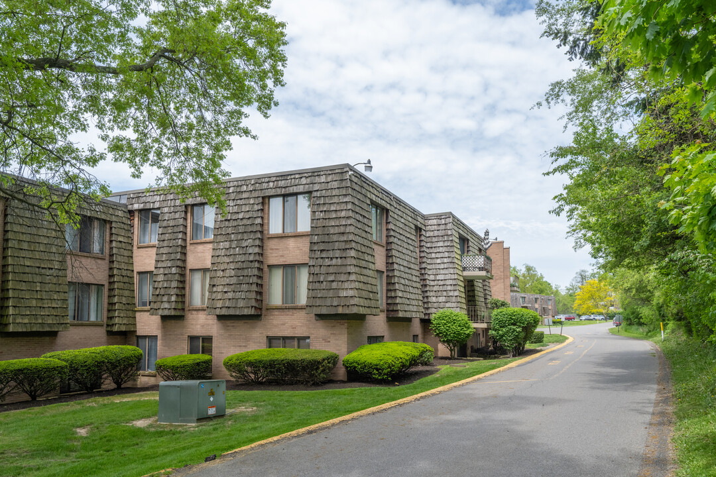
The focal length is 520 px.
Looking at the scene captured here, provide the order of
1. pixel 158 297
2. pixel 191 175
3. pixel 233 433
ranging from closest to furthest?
pixel 233 433 < pixel 191 175 < pixel 158 297

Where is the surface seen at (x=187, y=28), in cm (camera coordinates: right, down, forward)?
(-388, -478, 1188)

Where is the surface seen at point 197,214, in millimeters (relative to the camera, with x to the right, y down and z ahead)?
(-6753, -1021, 22047)

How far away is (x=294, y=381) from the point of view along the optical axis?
17.7 metres

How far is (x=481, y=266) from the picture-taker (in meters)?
28.5

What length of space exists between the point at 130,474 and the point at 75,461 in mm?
2004

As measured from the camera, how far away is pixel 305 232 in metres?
19.8

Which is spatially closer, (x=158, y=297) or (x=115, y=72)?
(x=115, y=72)

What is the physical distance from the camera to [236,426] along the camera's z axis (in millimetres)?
11266

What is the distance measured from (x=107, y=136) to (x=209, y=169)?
2.67 m

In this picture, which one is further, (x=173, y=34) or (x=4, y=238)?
(x=4, y=238)

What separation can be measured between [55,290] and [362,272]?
36.4ft

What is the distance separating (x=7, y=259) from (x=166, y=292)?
5.74 m

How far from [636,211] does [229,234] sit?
560 inches

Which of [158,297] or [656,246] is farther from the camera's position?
[158,297]

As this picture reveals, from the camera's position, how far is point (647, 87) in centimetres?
1413

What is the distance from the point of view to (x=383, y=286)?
22.5 metres

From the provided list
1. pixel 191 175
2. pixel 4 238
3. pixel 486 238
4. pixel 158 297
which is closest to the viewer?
pixel 191 175

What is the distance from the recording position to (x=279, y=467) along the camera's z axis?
765cm

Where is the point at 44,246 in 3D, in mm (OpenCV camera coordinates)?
(-11288, 298, 18797)

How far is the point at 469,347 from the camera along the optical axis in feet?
96.2

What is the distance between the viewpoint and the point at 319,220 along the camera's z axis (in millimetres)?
19312

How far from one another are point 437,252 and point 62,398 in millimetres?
17430
